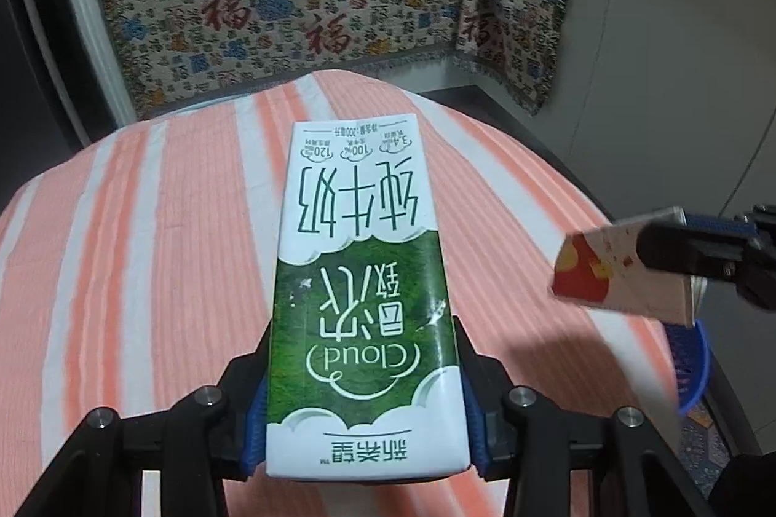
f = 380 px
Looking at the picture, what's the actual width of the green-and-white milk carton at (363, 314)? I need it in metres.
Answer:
0.046 metres
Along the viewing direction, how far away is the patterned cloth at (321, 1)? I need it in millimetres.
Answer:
812 millimetres
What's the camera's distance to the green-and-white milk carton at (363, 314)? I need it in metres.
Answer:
0.095 metres
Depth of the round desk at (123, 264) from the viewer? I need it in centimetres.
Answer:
26.1 centimetres
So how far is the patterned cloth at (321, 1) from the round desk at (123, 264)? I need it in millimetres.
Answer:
801 millimetres
